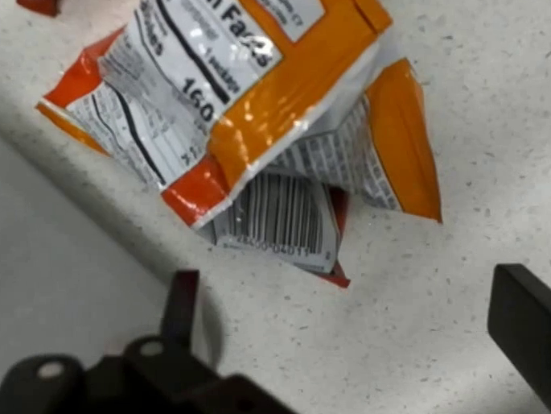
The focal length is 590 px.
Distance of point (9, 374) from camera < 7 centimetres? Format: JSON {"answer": false}
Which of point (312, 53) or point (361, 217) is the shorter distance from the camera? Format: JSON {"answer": "point (312, 53)"}
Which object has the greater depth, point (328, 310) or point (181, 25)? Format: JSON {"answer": "point (328, 310)"}
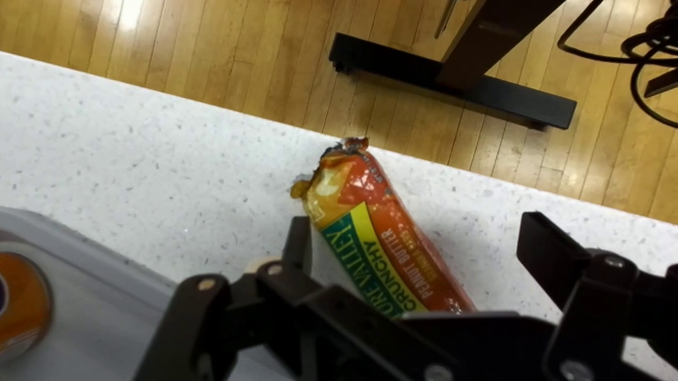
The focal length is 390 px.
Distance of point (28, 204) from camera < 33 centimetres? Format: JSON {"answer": true}
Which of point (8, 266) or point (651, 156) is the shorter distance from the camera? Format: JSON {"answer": "point (8, 266)"}
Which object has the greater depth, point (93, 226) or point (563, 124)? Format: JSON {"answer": "point (563, 124)"}
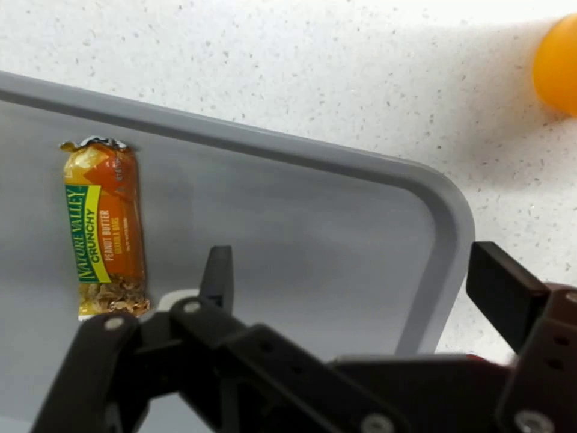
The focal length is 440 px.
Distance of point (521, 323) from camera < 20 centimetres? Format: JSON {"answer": true}
